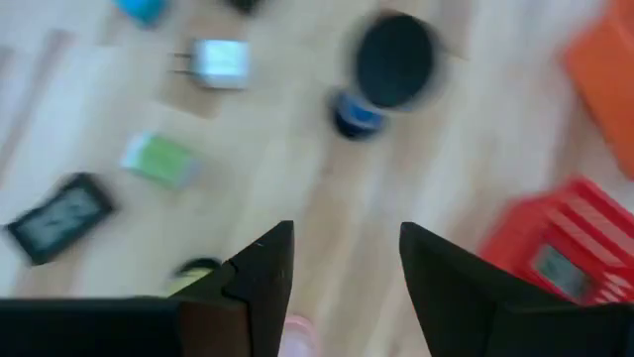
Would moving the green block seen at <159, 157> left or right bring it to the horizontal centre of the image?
right
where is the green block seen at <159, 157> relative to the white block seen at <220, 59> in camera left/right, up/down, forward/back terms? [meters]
left 0.048 m, down 0.064 m, forward 0.016 m
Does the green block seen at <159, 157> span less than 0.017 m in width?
nope
